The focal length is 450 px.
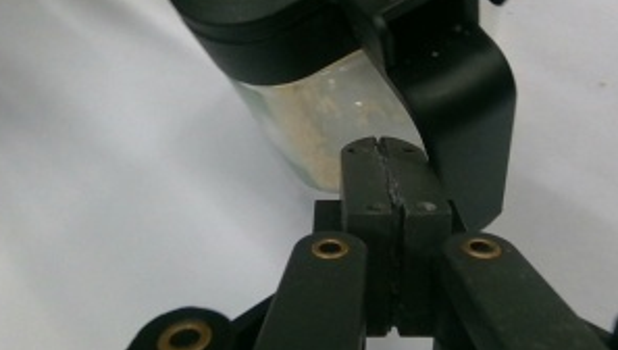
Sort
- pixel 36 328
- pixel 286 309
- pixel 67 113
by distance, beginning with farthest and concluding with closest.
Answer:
1. pixel 67 113
2. pixel 36 328
3. pixel 286 309

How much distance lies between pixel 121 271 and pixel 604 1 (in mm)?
198

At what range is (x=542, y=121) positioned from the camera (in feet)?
0.47

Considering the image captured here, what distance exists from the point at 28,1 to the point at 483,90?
0.26 meters

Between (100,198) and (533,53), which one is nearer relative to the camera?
(533,53)

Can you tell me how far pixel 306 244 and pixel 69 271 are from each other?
133 millimetres

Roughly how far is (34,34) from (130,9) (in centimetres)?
5.3

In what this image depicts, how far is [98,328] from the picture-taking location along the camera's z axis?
0.16m

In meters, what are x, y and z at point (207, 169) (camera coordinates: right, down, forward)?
(-0.037, -0.002, 0.171)

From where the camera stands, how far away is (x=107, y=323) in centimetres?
15.8

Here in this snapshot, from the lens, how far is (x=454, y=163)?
0.08 metres

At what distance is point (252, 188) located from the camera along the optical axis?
0.16 m

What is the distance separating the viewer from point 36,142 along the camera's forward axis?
20.1 cm

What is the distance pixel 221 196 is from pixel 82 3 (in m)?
0.14

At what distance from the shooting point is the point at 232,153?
0.17 meters

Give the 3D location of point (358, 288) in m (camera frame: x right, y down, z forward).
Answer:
(0.007, 0.015, 0.061)

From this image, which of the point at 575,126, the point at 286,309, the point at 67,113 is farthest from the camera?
the point at 67,113

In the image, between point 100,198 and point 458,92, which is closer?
point 458,92

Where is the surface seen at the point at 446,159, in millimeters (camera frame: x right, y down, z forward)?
(25, -3, 80)

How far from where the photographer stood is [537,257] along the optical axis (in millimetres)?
127

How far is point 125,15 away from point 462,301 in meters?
0.21

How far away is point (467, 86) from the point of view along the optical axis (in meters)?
0.07

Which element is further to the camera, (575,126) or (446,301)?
(575,126)
